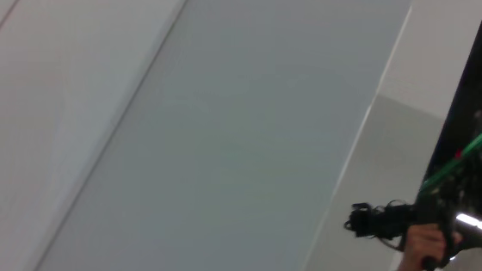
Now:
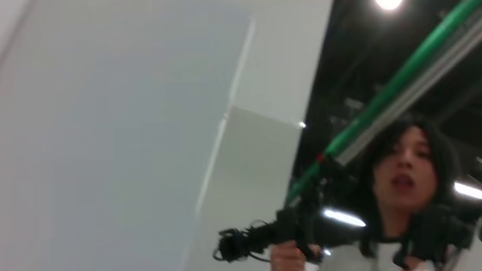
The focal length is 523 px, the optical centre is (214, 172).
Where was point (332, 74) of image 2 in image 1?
out of view
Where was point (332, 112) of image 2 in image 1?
[479, 106]
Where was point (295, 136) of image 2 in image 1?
[438, 128]
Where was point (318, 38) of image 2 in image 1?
[474, 26]
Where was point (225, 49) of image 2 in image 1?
[380, 34]
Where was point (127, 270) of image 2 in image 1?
[263, 239]
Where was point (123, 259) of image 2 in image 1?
[260, 228]
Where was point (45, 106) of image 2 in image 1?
[203, 80]
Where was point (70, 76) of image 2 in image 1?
[227, 54]
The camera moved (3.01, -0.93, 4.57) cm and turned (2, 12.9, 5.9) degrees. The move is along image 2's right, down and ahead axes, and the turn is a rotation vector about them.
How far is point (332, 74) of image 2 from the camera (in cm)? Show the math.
Match in image 1: out of view, so can't triangulate
Estimated depth ~ 368.2 cm
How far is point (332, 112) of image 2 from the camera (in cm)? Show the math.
Match in image 1: (479, 106)
Lens distortion: small
Corrected for the turn = (479, 106) rotated by (-2, -12.9, -5.9) degrees = (337, 110)
Disparity in x = 337 - 332 = 5 px, too small to triangulate
Estimated depth ~ 393.0 cm
